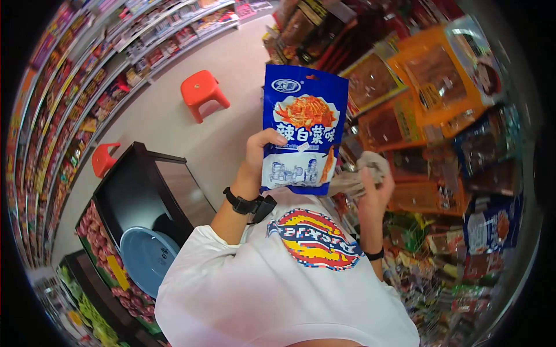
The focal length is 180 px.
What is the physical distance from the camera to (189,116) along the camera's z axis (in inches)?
62.54

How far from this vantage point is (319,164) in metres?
0.338

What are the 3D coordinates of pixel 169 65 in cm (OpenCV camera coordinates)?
(-120.6, -117.6, 146.4)

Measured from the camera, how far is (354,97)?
57.5 cm

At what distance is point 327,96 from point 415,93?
0.628 ft

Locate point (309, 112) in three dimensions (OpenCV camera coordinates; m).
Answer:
(0.055, -0.100, 0.288)

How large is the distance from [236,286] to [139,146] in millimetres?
988

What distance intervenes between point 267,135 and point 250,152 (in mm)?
44

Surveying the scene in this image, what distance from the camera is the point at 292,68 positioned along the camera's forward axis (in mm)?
265

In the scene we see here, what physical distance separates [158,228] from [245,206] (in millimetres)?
799

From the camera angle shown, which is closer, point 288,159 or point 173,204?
point 288,159

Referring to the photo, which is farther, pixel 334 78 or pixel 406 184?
pixel 406 184

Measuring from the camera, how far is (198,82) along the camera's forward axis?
4.039 ft

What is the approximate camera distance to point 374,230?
319 mm

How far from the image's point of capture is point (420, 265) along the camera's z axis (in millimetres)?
688

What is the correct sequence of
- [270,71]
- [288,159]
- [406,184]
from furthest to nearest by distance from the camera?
[406,184]
[288,159]
[270,71]

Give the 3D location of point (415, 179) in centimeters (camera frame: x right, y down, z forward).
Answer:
(48.7, 3.0, 48.3)

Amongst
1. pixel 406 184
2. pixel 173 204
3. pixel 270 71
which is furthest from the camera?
pixel 173 204

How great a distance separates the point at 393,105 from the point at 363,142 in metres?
0.263

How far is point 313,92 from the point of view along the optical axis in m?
0.282

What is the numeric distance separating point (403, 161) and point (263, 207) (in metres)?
0.570

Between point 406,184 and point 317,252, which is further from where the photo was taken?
point 406,184

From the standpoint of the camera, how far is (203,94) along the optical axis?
1258 millimetres
